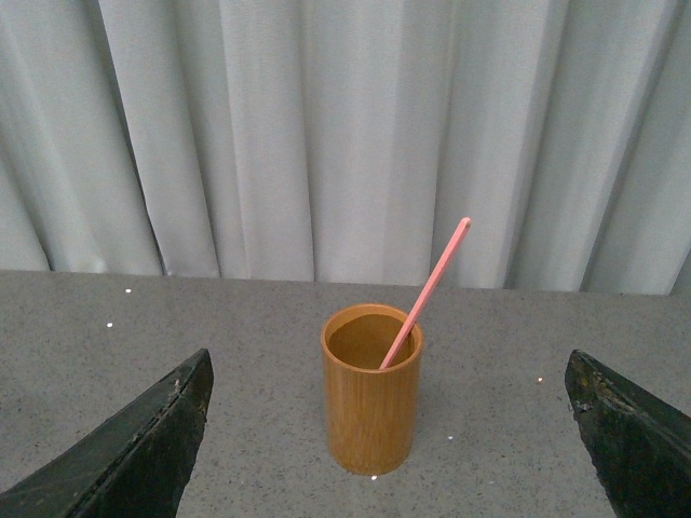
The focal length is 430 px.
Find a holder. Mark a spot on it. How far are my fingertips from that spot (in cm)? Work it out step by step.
Where the fingertips would meet: at (379, 360), depth ≈ 10.0 cm
Holder: at (371, 391), depth ≈ 32.2 cm
Ahead = object depth − fingertip depth = 32.2 − 10.0 = 22.2 cm
Right of the fingertips ≈ 1.2 cm
Down from the fingertips ≈ 7.2 cm
Distance = √(ahead² + right² + down²) = √(22.2² + 1.2² + 7.2²) = 23.4 cm
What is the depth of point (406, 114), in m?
0.507
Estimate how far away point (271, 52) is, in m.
0.471
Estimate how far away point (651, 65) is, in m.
0.474
